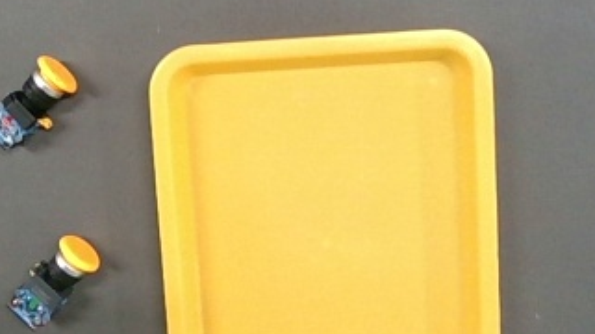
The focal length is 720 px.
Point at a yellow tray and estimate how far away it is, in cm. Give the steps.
Location: (327, 184)
Endpoints: (161, 253), (496, 233)
Size in pixels = sqrt((496 - 161)^2 + (253 - 233)^2) = 336 px
Physical size ≈ 26.7 cm
Distance = focal length * physical size / size in pixels = 720 * 26.7 / 336 = 57.2 cm
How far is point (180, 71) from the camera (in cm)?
56.6
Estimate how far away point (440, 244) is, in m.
0.58
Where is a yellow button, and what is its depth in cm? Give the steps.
Location: (75, 249)
Endpoints: (63, 237), (95, 270)
Size in pixels = sqrt((95 - 63)^2 + (270 - 237)^2) = 46 px
Physical size ≈ 3.8 cm
Distance = focal length * physical size / size in pixels = 720 * 3.8 / 46 = 59.5 cm
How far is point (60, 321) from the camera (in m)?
0.62
